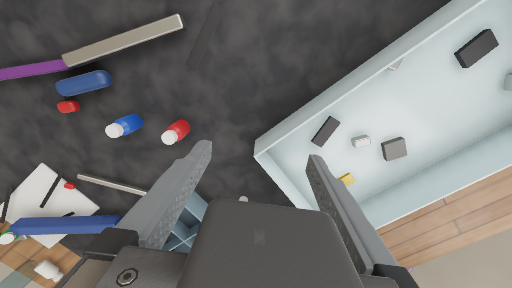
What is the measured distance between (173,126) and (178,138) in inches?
0.81

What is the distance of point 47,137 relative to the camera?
0.379 m

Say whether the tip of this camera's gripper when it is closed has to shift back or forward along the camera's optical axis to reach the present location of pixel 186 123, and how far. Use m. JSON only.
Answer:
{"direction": "forward", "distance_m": 0.181}

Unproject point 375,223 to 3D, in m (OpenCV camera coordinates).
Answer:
(0.213, 0.141, 0.354)

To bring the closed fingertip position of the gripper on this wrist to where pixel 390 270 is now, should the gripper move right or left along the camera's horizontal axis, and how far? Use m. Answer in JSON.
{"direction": "right", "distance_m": 0.045}

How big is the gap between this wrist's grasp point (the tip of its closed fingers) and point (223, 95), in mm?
202

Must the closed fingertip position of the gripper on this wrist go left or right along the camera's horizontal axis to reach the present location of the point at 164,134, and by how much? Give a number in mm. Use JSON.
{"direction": "left", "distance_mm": 142}

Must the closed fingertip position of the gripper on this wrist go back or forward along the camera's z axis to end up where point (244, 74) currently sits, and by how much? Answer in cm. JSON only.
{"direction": "forward", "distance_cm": 15.6}

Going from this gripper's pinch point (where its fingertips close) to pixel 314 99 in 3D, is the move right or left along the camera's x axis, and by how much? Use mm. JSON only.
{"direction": "right", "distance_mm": 94}

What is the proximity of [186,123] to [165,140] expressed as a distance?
56 millimetres

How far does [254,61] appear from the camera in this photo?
1.038 ft

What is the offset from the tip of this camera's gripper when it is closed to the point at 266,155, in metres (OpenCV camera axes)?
(0.016, 0.010, 0.189)

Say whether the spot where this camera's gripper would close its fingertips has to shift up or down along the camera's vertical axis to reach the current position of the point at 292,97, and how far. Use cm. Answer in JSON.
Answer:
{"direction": "up", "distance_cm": 8.9}

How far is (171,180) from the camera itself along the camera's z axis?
10.6 centimetres

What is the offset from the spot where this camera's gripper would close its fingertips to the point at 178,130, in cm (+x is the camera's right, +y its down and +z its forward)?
(-12.8, -3.2, 15.1)

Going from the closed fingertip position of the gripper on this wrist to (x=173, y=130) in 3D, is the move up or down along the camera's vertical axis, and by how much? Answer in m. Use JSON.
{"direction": "up", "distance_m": 0.032}

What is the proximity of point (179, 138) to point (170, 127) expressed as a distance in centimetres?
2.2

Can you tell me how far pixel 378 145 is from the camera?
360 millimetres

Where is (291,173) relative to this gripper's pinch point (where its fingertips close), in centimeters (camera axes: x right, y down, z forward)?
(6.6, 4.7, 21.9)

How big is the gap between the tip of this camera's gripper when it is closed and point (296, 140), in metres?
0.206
